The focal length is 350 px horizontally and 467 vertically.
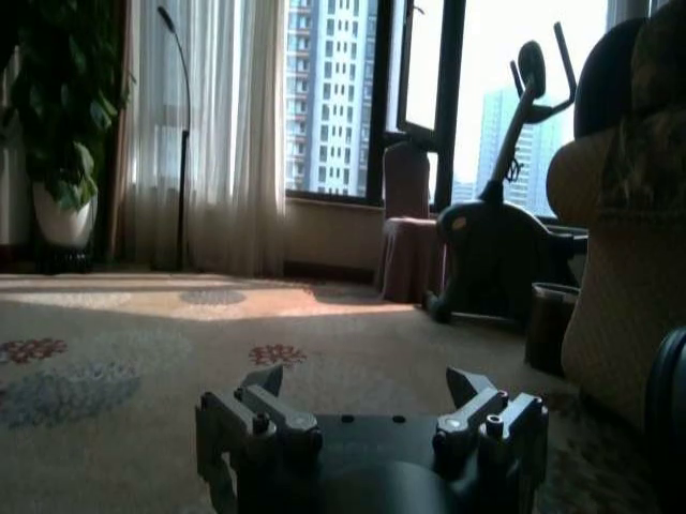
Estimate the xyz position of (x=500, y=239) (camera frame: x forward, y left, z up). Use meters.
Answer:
(2.048, -0.897, 0.096)

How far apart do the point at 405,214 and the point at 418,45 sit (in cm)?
103.0

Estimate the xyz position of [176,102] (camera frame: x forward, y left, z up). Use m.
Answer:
(2.736, 1.350, 0.940)

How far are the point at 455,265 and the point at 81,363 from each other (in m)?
1.77

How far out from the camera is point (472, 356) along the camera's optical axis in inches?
57.85

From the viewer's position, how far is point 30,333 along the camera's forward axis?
1.26 m

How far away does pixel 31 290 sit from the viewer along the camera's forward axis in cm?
175.8

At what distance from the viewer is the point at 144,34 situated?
8.746 ft

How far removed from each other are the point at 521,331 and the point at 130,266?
2681 millimetres

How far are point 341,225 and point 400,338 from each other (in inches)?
54.19

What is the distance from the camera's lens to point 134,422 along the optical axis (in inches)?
32.54

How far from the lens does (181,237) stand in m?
2.69

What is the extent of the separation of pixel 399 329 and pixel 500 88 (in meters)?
2.07

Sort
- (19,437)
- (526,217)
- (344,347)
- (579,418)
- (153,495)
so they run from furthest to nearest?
(526,217) → (344,347) → (579,418) → (19,437) → (153,495)

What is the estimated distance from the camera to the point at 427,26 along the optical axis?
9.254 feet

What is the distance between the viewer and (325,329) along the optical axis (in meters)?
1.62

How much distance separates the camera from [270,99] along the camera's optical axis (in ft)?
8.83

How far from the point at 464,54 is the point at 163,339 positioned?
2813mm

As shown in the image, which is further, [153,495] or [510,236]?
[510,236]

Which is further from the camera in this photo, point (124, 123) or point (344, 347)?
point (124, 123)

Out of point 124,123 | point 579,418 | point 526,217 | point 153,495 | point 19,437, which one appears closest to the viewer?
point 153,495

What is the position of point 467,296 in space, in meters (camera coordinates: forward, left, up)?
(2.043, -0.705, -0.154)

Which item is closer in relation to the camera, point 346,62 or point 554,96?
point 554,96
